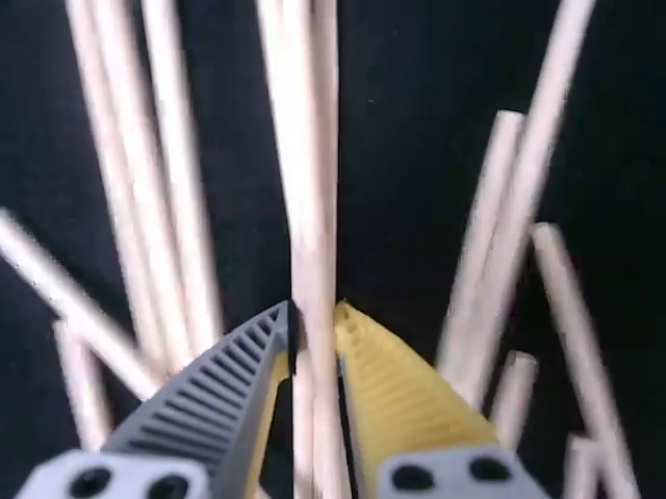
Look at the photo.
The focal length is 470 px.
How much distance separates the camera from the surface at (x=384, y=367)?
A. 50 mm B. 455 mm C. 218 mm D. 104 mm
D
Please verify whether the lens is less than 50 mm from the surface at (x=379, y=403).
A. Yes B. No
B
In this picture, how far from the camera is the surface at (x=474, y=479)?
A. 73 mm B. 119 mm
A
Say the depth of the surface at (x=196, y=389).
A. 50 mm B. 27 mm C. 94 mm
C
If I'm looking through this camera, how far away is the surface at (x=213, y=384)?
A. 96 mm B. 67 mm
A
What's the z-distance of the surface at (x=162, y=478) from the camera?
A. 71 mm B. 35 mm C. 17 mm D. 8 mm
A
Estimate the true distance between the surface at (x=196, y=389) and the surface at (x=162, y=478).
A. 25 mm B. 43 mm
A
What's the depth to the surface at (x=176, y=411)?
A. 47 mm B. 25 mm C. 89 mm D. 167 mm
C
